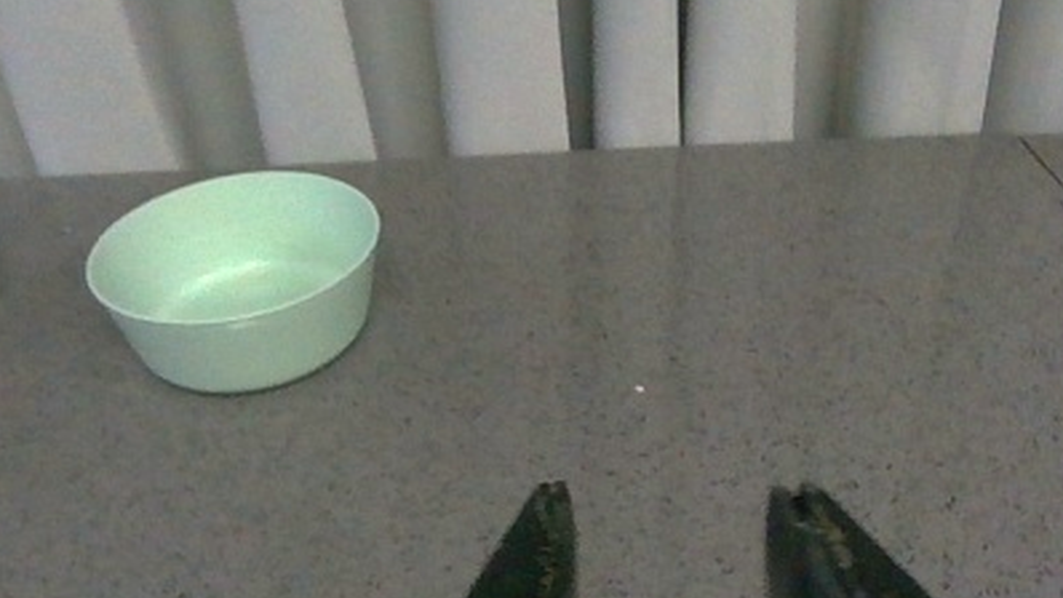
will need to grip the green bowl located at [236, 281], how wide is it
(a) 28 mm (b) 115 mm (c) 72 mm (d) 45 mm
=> b
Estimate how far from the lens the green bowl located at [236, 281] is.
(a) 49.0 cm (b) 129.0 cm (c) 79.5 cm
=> a
